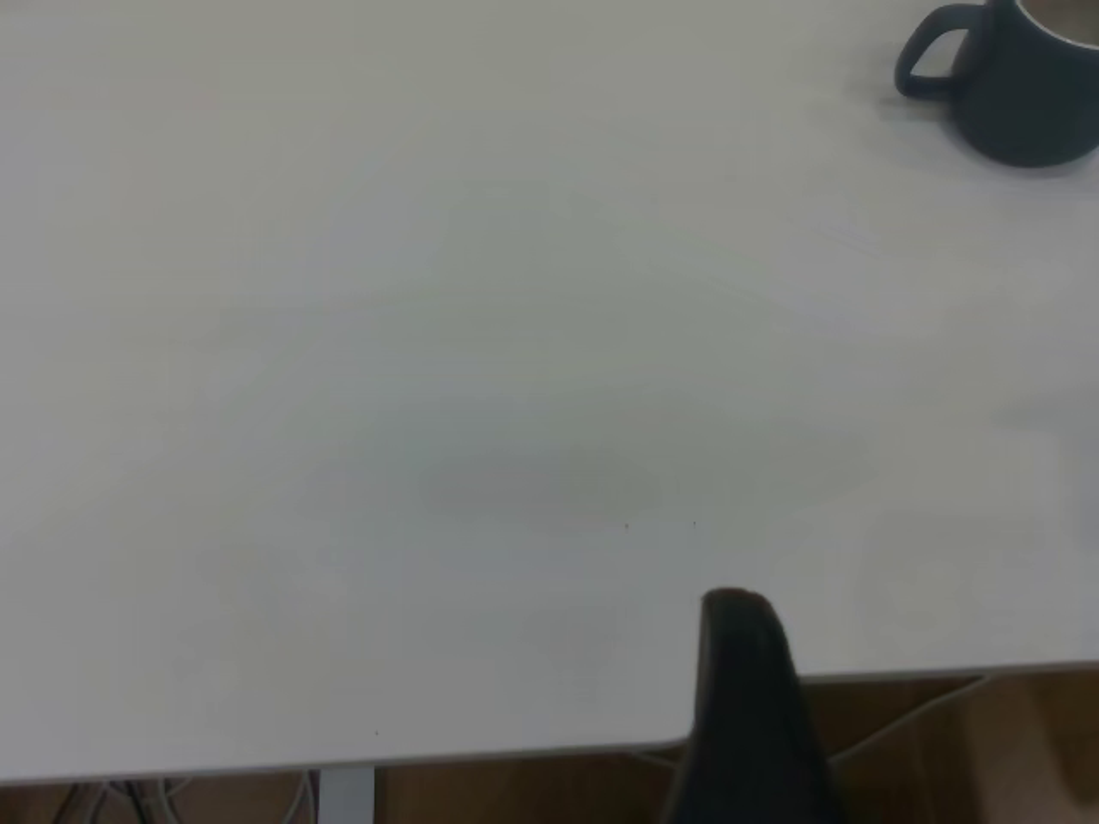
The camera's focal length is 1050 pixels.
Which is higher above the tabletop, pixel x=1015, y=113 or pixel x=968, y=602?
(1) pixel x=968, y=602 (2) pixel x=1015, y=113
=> 2
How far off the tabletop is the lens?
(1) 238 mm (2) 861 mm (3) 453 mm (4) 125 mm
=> 3
